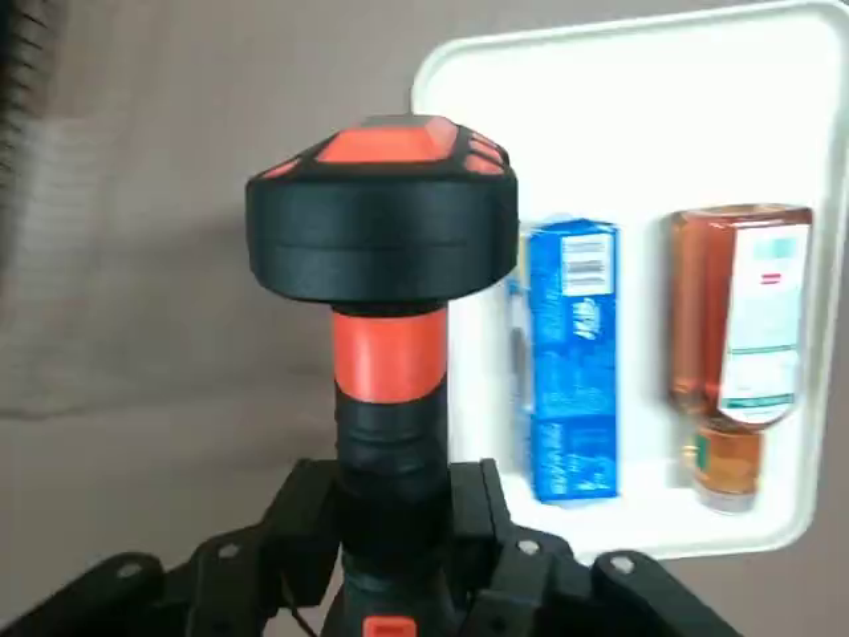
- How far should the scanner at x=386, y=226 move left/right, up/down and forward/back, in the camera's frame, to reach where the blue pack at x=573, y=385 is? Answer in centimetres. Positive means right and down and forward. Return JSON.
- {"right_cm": 9.4, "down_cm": 5.3, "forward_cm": 22.2}
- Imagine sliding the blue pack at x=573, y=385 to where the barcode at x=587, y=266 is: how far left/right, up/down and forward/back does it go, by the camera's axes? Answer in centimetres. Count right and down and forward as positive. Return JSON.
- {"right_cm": 0.2, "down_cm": -6.9, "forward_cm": -1.9}
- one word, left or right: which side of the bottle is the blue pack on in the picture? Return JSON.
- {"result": "left"}
